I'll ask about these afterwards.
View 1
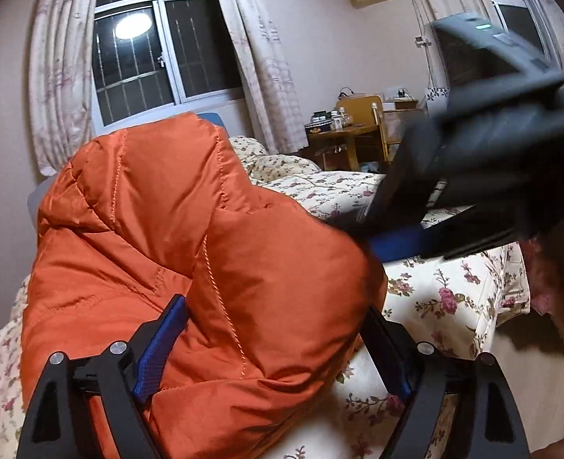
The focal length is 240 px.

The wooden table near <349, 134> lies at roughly 5.0 feet from the camera.
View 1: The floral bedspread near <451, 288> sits 0.6 feet from the camera.
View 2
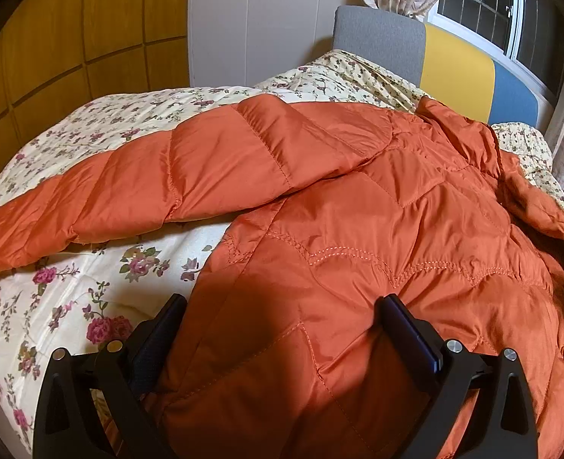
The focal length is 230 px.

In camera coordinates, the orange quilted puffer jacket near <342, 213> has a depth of 0.4 feet.
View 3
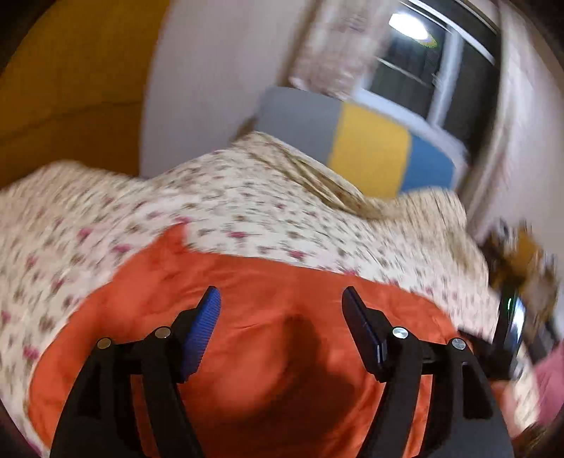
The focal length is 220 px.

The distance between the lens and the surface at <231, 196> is 1.9 feet.
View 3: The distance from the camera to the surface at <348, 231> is 1.9 feet.
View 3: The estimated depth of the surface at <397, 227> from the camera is 3.2 feet.
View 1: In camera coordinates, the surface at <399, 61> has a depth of 6.7 feet.
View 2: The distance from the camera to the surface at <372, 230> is 0.4 feet.
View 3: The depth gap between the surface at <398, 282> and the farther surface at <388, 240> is 0.9 feet.
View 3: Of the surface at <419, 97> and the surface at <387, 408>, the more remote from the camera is the surface at <419, 97>.
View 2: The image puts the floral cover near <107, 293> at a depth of 0.4 feet.
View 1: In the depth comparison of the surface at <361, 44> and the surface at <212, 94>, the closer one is the surface at <212, 94>.
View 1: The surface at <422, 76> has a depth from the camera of 6.5 feet.
